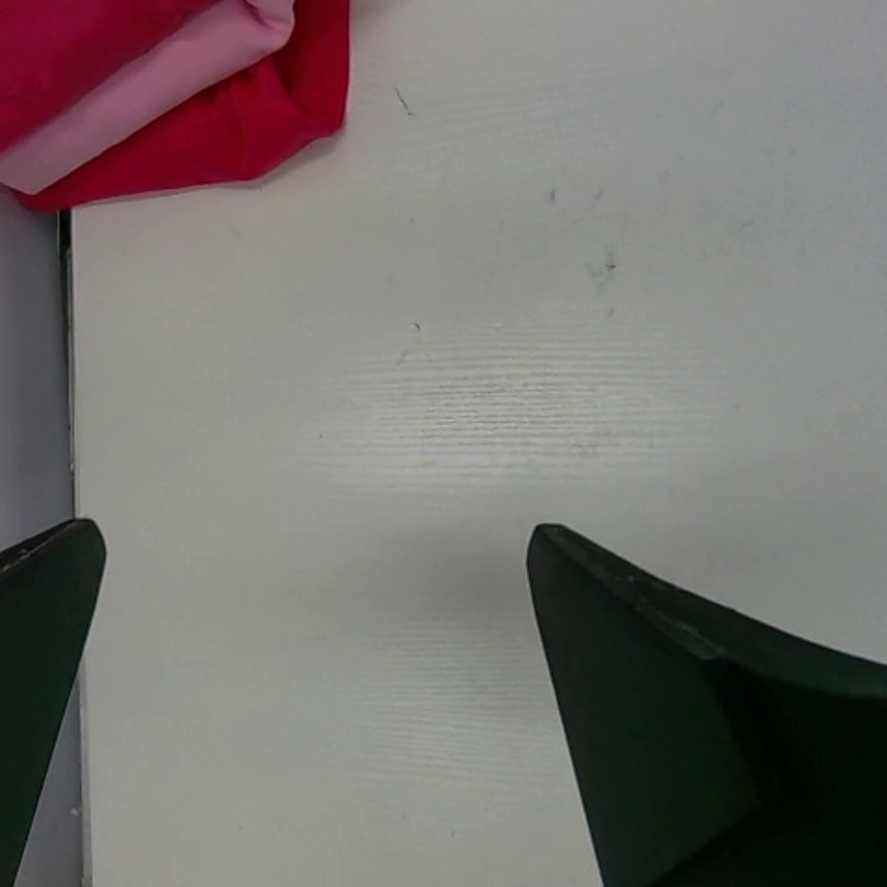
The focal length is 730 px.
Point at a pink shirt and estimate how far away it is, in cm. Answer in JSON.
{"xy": [234, 32], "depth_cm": 32.5}
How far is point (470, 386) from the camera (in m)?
0.357
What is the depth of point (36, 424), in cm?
41.9
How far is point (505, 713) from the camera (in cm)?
35.0
